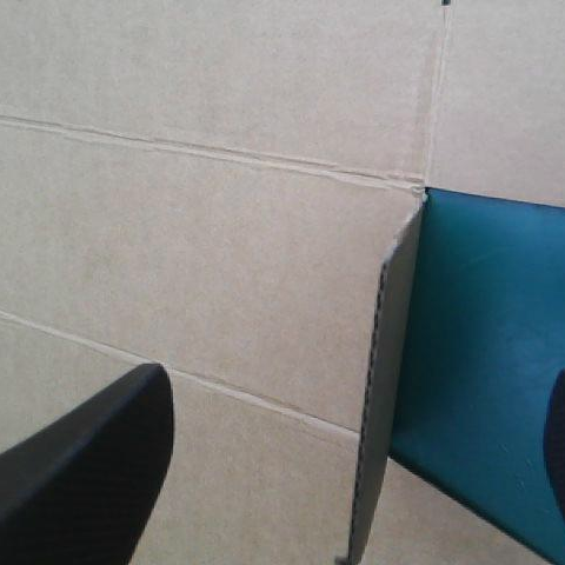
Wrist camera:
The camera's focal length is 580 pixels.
Prompt: Sideways distance, fingertips to the teal-green cover at (529, 291)? Answer in a sentence.
Response: The lateral offset of the teal-green cover at (529, 291) from the gripper fingertips is 5.7 cm to the right.

Prompt: How far is the teal-green cover at (529, 291) beyond where the jaws currently end, along the gripper axis? Answer in a sentence.
Response: Only counting the approach direction, the teal-green cover at (529, 291) is forward of the fingertip plane by 7.7 cm.

